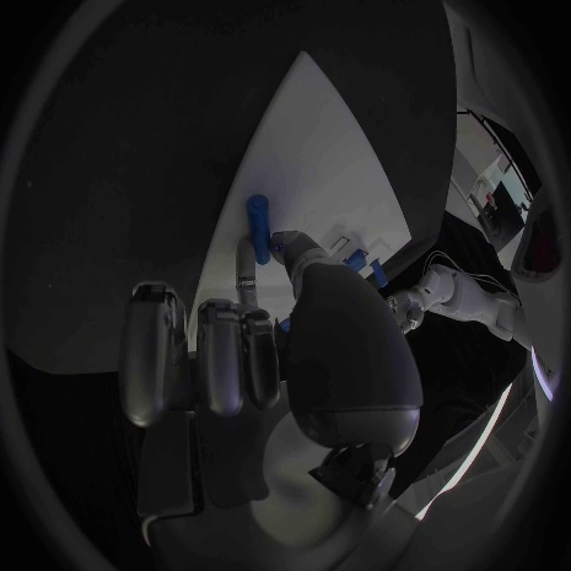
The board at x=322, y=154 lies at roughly 0.095 m from the camera.
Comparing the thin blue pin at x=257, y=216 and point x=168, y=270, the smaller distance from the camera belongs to the thin blue pin at x=257, y=216.
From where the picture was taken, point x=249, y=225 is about 0.108 m away.
